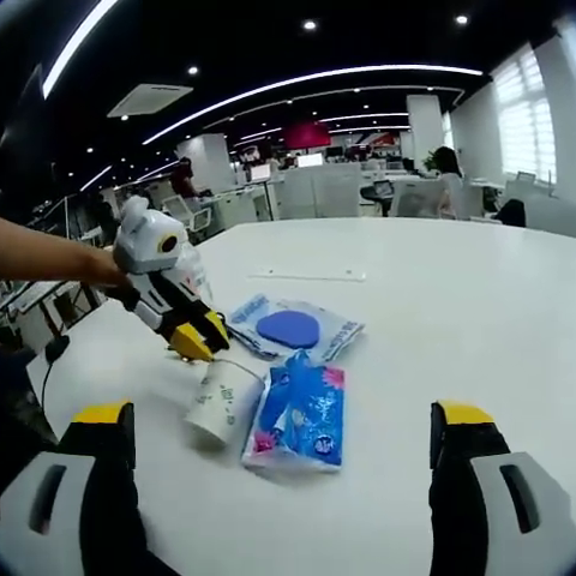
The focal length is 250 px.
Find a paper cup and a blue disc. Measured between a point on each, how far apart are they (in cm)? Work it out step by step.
Paper cup: pixel (229, 390), depth ≈ 25.3 cm
Blue disc: pixel (292, 329), depth ≈ 40.4 cm
Difference in the image plane ≈ 8.9 cm
Depth difference = 40.4 - 25.3 = 15.1 cm
Total distance = √(difference in the image plane² + depth difference²) = √(8.9² + 15.1²) = 17.5 cm
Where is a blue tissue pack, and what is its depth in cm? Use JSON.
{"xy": [297, 432], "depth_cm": 22.5}
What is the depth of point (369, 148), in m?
4.879
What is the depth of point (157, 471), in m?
0.215
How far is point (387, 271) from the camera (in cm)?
55.0
